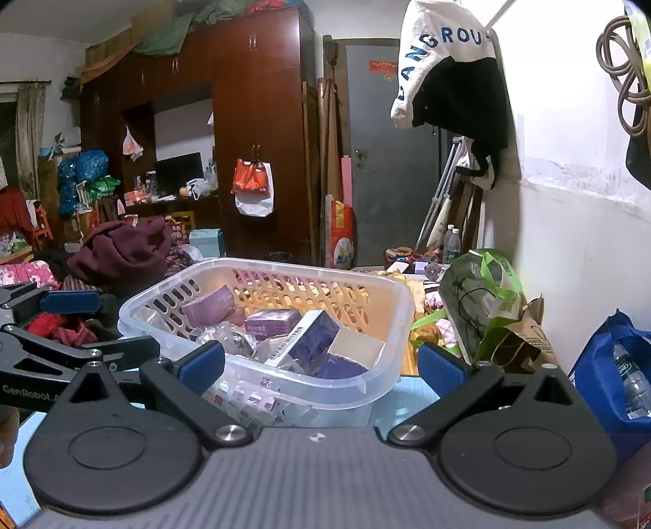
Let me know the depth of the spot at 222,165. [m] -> 2.32 m.
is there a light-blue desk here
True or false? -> True.
